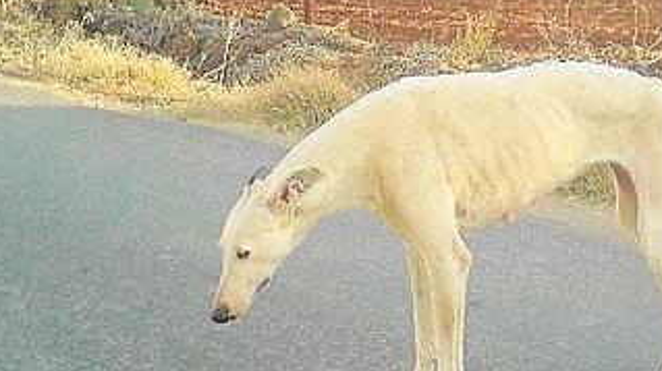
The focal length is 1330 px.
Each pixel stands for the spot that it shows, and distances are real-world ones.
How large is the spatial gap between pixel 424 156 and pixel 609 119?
0.79 m

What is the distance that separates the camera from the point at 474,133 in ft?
15.0

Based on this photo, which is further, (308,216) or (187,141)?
(187,141)

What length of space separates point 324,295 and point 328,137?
72.7 inches

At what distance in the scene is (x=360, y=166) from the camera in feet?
14.5

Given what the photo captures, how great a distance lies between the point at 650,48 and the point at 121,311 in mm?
10276

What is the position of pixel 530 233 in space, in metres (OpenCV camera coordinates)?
(1.11, 0.27, 7.41)

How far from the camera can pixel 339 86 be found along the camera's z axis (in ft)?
34.9

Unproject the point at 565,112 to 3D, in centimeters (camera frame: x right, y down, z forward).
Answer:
(83, -26, 471)

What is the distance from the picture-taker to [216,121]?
10.7m

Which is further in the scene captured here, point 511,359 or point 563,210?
point 563,210

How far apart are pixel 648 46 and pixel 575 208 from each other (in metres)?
7.68

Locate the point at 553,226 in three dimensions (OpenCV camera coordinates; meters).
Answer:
(1.27, 0.24, 7.58)

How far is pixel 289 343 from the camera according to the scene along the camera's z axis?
18.1 ft

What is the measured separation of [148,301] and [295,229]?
1.96 metres

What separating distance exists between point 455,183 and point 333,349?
1222mm

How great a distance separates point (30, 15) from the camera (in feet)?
55.3

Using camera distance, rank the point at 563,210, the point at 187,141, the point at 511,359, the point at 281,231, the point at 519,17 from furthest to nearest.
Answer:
the point at 519,17 → the point at 187,141 → the point at 563,210 → the point at 511,359 → the point at 281,231

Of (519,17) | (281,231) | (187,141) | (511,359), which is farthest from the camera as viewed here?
(519,17)

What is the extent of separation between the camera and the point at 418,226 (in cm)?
439

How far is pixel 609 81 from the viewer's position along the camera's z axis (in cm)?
477

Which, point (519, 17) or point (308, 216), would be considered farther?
point (519, 17)

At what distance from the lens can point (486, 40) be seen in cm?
1334
